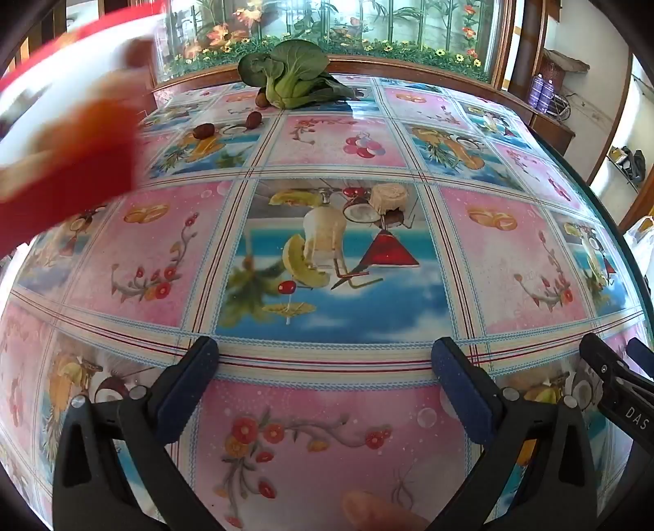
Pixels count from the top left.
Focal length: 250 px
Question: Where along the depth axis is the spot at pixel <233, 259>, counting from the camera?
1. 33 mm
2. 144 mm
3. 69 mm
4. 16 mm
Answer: 2. 144 mm

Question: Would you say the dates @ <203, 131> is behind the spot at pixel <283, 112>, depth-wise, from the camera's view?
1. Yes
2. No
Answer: 2. No

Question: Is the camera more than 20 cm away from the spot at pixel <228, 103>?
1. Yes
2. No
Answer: 1. Yes

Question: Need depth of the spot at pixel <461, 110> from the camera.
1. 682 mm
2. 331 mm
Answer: 2. 331 mm

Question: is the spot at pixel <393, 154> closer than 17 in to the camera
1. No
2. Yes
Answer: 2. Yes

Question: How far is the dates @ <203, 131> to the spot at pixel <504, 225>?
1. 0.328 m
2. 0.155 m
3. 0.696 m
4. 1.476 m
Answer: 1. 0.328 m

